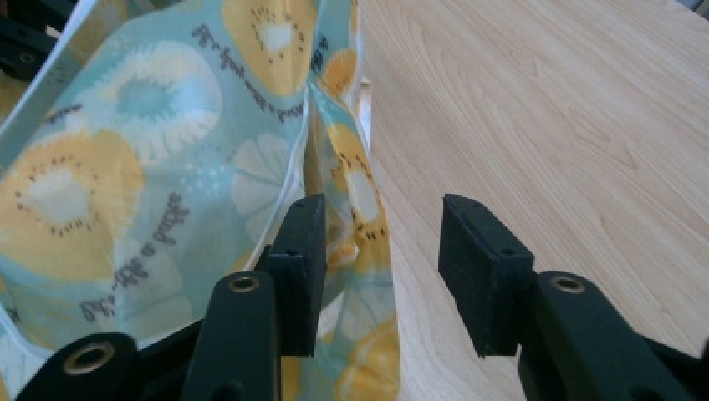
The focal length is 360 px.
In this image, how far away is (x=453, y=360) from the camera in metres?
0.179

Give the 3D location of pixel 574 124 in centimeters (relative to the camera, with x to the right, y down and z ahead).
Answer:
(15.8, -5.4, 25.8)

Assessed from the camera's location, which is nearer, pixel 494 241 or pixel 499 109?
pixel 494 241

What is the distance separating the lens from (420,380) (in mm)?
175

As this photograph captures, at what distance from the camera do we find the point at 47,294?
0.096 m

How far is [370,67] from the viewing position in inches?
11.16

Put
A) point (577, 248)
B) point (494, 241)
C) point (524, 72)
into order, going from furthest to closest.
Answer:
1. point (524, 72)
2. point (577, 248)
3. point (494, 241)

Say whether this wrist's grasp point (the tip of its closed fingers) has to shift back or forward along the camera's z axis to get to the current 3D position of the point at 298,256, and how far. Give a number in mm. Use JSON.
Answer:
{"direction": "back", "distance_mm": 41}

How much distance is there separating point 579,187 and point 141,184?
0.794 feet

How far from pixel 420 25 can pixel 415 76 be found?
6.3cm

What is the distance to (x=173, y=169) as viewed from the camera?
10.1cm

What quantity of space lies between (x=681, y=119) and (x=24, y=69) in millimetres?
414

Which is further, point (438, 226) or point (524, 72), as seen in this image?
point (524, 72)

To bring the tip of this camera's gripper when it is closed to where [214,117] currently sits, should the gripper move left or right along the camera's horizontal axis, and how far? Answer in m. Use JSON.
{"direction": "left", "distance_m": 0.050}

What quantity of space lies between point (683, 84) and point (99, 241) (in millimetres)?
387

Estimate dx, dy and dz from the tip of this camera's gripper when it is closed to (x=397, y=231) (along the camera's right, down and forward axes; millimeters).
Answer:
(17, 12, 101)

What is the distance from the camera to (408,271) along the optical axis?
201 mm

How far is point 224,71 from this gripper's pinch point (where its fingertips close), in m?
0.068

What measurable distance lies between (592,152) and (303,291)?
250 millimetres

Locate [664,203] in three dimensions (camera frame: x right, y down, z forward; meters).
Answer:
(0.196, 0.002, 0.227)

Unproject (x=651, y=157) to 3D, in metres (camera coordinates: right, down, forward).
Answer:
(0.202, -0.029, 0.245)

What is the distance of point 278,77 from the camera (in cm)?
12.5

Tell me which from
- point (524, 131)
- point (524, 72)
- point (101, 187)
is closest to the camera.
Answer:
point (101, 187)

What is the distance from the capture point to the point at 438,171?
0.236 meters

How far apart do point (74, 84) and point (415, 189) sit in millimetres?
174

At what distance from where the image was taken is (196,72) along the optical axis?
0.111m

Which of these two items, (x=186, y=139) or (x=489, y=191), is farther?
(x=489, y=191)
